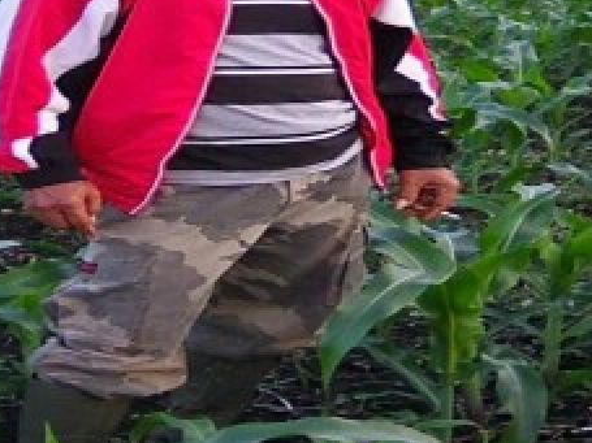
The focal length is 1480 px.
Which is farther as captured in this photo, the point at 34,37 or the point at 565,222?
the point at 565,222

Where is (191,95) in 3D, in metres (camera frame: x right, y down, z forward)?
(-0.17, -0.21, 2.39)

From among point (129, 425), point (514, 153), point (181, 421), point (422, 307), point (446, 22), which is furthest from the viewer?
point (446, 22)

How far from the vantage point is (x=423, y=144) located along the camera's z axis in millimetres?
2784

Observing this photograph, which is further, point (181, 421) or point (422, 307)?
point (422, 307)

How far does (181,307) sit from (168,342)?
6 centimetres

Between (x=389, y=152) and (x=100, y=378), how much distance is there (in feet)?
2.40

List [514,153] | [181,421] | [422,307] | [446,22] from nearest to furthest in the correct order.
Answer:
1. [181,421]
2. [422,307]
3. [514,153]
4. [446,22]

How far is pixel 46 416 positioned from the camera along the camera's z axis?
2.40 metres

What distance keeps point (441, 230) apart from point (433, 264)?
1.66 feet

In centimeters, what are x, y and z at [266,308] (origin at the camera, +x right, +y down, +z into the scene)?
(-5, 16, 269)

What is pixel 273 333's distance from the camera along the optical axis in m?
2.68

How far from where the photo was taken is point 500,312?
3.12 metres

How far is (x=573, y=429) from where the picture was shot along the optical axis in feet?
9.63

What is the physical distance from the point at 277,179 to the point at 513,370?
52cm

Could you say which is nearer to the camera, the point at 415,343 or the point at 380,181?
the point at 380,181

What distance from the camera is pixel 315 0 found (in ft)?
8.27

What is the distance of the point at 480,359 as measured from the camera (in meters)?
2.68

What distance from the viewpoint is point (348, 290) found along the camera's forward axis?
8.90 feet

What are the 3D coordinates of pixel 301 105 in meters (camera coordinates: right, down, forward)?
(0.01, -0.20, 2.54)

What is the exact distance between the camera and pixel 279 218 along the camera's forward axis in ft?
8.40

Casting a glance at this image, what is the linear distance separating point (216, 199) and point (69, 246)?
1802 mm

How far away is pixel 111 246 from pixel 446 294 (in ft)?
1.86
